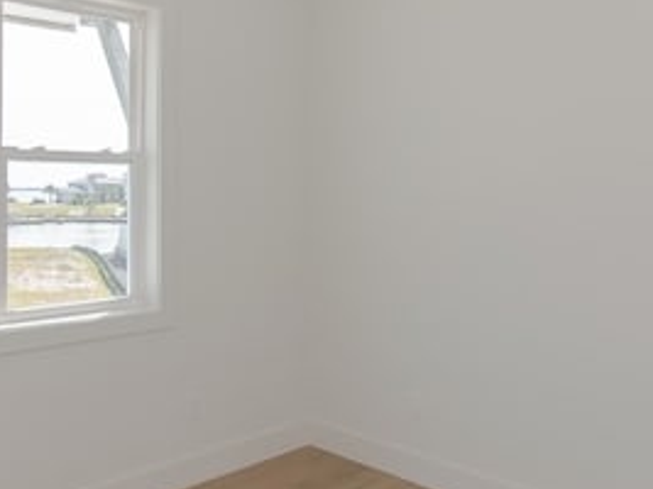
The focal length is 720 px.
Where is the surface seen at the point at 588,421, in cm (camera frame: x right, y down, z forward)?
(114, 77, 312)

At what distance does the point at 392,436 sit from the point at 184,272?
1.42 m

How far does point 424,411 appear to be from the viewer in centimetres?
376

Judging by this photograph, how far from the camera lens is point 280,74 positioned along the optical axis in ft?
13.5

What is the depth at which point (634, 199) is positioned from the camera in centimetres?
293

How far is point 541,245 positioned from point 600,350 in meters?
0.52

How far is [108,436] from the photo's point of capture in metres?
3.42

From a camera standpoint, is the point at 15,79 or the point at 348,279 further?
the point at 348,279

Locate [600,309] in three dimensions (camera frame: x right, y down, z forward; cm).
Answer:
(118, 28, 306)

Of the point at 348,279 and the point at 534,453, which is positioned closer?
the point at 534,453

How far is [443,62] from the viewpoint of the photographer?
3.59 m

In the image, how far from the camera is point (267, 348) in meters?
4.13

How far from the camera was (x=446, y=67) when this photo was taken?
3.59 metres

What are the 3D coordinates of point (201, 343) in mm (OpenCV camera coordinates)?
(-648, 517, 3799)

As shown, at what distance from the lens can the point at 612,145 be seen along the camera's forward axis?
299cm

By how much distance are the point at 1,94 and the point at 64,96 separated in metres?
0.33

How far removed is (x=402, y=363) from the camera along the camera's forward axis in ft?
12.7

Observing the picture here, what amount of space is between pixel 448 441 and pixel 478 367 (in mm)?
429

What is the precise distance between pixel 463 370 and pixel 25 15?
8.63 feet

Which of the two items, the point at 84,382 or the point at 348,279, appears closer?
the point at 84,382

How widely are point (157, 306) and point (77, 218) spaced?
58 centimetres
